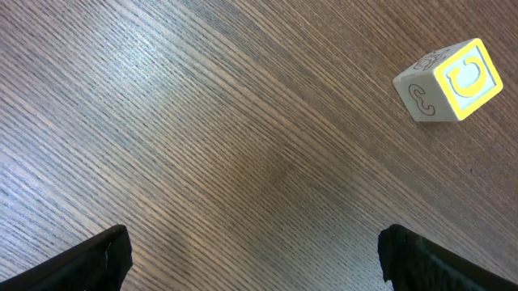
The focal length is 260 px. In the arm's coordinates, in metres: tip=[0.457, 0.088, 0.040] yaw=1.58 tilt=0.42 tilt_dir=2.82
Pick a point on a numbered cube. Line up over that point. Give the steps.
Numbered cube: at (450, 82)
Going straight down, the gripper lands at: (244, 200)
Offset right in the picture ≈ 0.098 m
Offset up in the picture ≈ 0.064 m
Picture right, in the arm's axes = (cos(yaw), sin(yaw)) = (cos(1.58), sin(1.58)) = (-0.009, 1.000)
Picture up, in the arm's axes = (-sin(yaw), cos(yaw)) = (-1.000, -0.009)
Move = offset right × picture right + offset up × picture up = 0.098 × (-0.009, 1.000) + 0.064 × (-1.000, -0.009) = (-0.065, 0.097) m
Target = tip + move = (0.457, 0.088) + (-0.065, 0.097) = (0.392, 0.185) m
Distance to move = √((-0.065)² + 0.097²) = 0.117 m
Lined up to begin with (within 0.02 m)? 0.117 ≥ 0.02, so no
